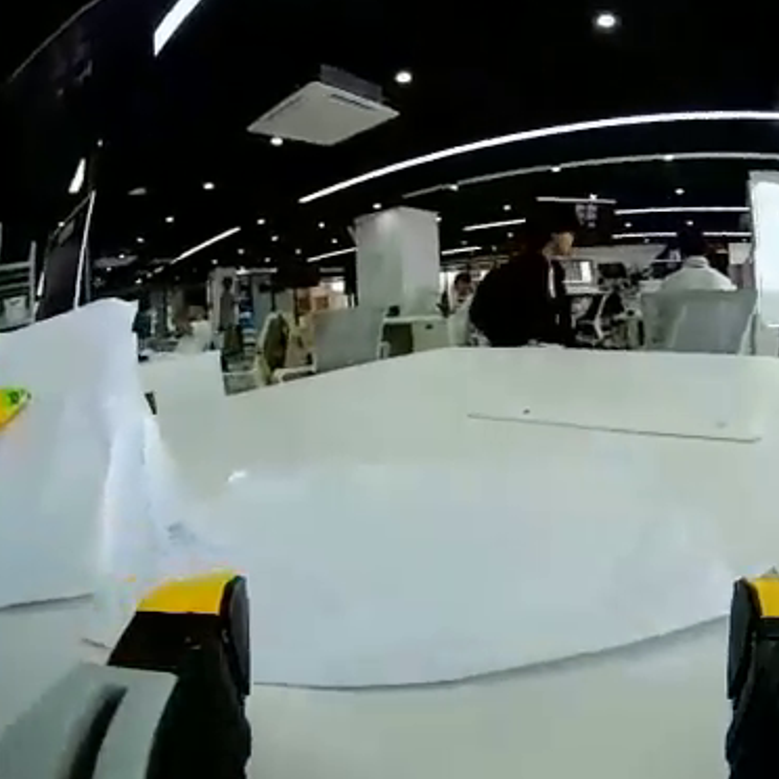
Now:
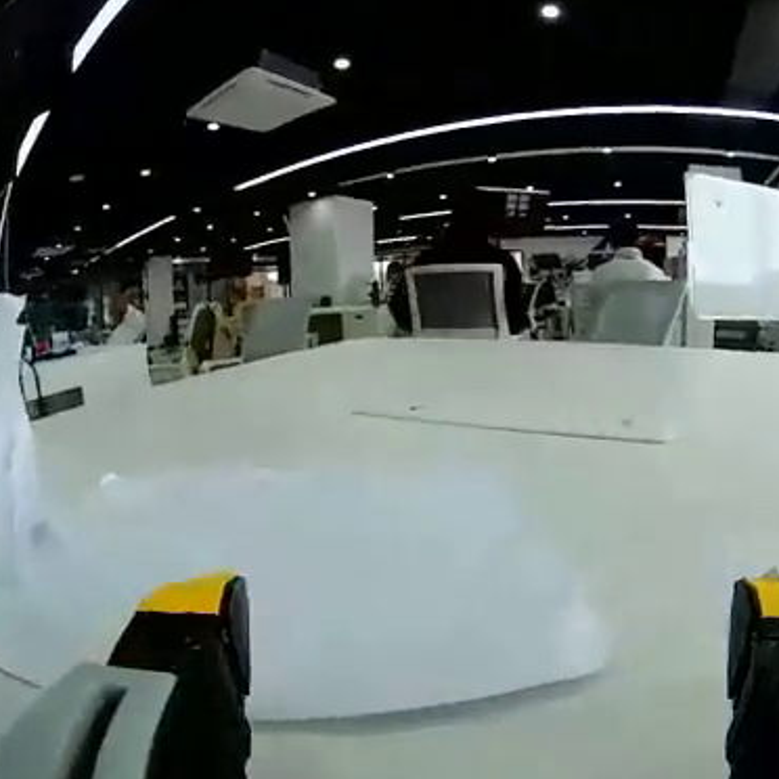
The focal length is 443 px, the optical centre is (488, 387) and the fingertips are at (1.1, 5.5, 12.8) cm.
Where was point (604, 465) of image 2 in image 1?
[678, 465]
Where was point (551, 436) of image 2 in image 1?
[630, 438]
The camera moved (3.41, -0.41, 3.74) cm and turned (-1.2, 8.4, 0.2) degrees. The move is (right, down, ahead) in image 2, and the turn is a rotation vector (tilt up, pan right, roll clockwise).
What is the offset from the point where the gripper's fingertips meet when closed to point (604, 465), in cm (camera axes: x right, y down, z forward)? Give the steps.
Match in image 1: (678, 465)
Lens distortion: too large to triangulate
Depth ≈ 28.7 cm
Right of the camera ≈ 7.8 cm
Down from the camera ≈ 5.2 cm
Offset = (right, down, depth) − fingertips = (7.8, 5.2, 28.7) − (1.1, 5.5, 12.8) = (6.7, -0.3, 15.9) cm
Would closing now pinch that exact spot? no
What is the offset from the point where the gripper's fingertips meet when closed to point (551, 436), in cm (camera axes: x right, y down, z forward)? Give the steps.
Match in image 1: (630, 438)
Lens distortion: too large to triangulate
Depth ≈ 34.6 cm
Right of the camera = (x − centre x) × depth ÷ focal length = (551 − 488) × 34.6 ÷ 443 = 4.9 cm
Down from the camera = (y − centre y) × depth ÷ focal length = (436 − 387) × 34.6 ÷ 443 = 3.8 cm
Offset = (right, down, depth) − fingertips = (4.9, 3.8, 34.6) − (1.1, 5.5, 12.8) = (3.8, -1.7, 21.8) cm
Would closing now pinch that exact spot? no
